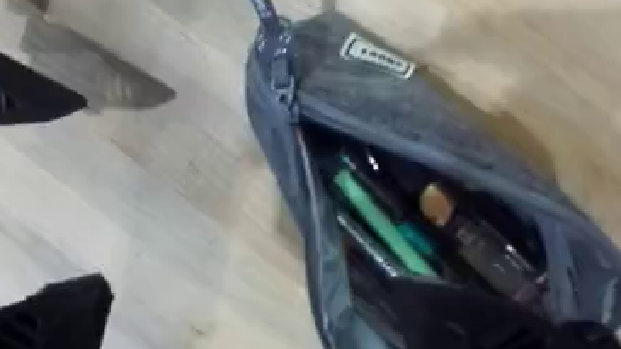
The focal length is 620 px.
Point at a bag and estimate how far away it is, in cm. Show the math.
Pixel: (347, 111)
Opposite edges: (309, 289), (459, 113)
Size in pixels = √((459 - 309)² + (289 - 113)²) = 231 px
Physical size ≈ 11.0 cm
Depth = focal length · physical size / size in pixels = 620 · 11.0 / 231 = 29.5 cm
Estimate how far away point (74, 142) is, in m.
0.425
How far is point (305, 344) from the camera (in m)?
0.415
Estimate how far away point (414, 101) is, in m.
0.297
